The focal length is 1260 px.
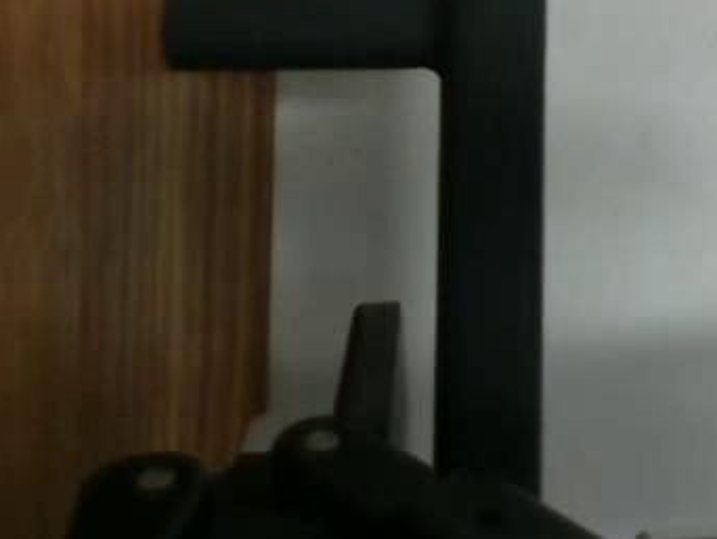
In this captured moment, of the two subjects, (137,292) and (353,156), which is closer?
(137,292)

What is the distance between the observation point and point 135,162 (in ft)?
0.582

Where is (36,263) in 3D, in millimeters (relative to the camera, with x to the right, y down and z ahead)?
(-37, -1, 150)

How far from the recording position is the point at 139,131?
0.179 m

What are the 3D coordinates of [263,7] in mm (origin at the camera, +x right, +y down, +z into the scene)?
(-14, -38, 182)

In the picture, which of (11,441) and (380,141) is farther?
(380,141)

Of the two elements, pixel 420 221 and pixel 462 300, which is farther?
pixel 420 221

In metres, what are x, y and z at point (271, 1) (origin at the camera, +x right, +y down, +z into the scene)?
(-0.013, -0.039, 0.182)

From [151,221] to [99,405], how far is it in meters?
0.029

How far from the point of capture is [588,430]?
0.767ft

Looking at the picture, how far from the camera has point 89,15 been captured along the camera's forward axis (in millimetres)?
162

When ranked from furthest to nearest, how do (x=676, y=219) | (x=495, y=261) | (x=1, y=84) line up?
(x=676, y=219), (x=495, y=261), (x=1, y=84)

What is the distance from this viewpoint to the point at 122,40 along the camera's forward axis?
173 millimetres

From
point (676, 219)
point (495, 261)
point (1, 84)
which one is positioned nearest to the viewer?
point (1, 84)

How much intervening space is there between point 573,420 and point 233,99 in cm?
8.5

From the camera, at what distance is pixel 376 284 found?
0.244 meters

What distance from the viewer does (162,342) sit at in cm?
18.9

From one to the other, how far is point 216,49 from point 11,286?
5.5 cm

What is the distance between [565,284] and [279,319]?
0.181 feet

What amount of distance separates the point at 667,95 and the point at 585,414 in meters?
0.061

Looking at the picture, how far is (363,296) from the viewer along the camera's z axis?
0.244 metres

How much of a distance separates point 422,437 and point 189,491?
11.5 centimetres

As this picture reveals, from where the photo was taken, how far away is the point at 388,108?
0.244 metres
